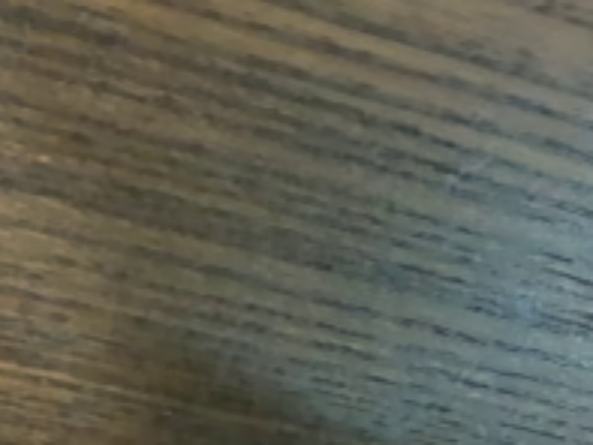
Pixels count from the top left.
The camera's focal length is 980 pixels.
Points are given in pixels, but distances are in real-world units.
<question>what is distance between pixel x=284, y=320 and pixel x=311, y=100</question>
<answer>~2.2cm</answer>
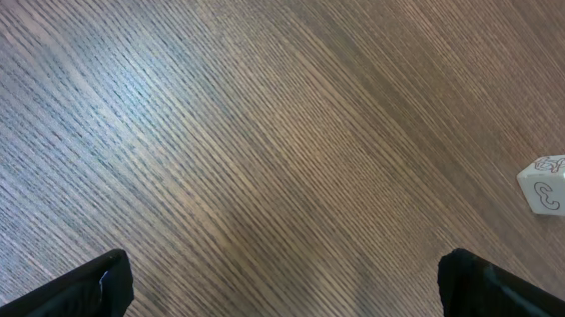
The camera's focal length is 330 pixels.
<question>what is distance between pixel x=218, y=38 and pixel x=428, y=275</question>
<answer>~18.0cm</answer>
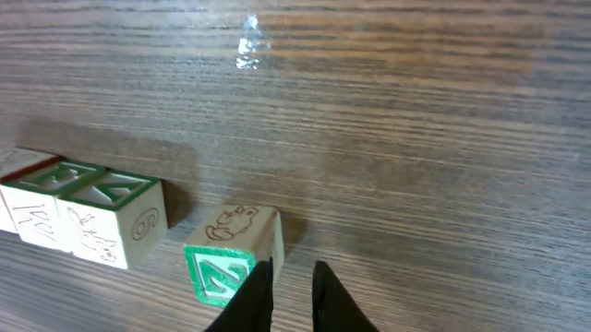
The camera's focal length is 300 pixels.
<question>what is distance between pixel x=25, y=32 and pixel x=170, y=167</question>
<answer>~8.3cm</answer>
